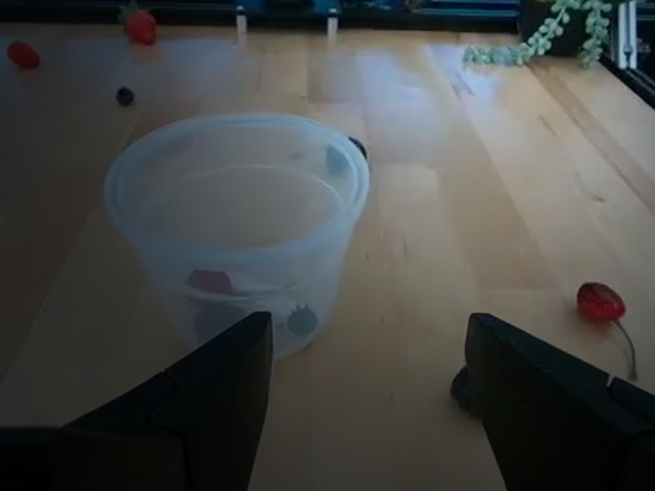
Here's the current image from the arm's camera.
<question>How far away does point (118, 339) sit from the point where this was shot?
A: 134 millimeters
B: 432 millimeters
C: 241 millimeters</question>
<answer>C</answer>
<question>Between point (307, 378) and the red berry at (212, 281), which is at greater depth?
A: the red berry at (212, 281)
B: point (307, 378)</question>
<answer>B</answer>
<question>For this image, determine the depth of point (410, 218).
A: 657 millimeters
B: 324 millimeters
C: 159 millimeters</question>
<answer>B</answer>
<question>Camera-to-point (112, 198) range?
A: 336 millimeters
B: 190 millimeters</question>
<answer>B</answer>
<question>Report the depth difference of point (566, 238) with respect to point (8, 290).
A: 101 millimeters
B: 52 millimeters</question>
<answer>B</answer>
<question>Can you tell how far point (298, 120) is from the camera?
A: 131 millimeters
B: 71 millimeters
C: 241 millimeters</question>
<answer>C</answer>
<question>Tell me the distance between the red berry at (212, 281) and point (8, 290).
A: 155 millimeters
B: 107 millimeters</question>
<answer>A</answer>
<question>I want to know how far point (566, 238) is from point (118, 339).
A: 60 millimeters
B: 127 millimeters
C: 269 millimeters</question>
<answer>C</answer>
